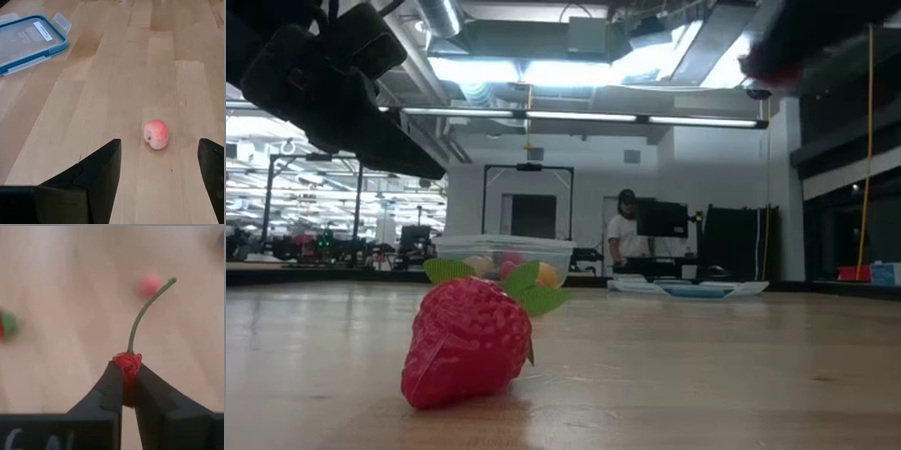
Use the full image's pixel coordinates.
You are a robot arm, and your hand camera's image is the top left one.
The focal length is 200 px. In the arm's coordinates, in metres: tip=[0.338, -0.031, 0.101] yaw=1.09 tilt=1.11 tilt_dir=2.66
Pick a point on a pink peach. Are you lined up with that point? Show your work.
Pink peach: at (155, 135)
Where the gripper would land if lowered straight down: (150, 213)
Error right in the picture ≈ 0.007 m
Error up in the picture ≈ 0.073 m
Picture right, in the arm's axes = (cos(yaw), sin(yaw)) = (cos(1.09), sin(1.09)) = (0.462, 0.887)
Picture up, in the arm's axes = (-sin(yaw), cos(yaw)) = (-0.887, 0.462)
Move = error right · picture right + error up · picture up = 0.007 · (0.462, 0.887) + 0.073 · (-0.887, 0.462) = (-0.062, 0.040) m
Goal = tip + move = (0.338, -0.031) + (-0.062, 0.040) = (0.276, 0.009) m
Distance to move = √((-0.062)² + 0.040²) = 0.074 m
Lined up (within 0.02 m)? 0.074 ≥ 0.02, so no
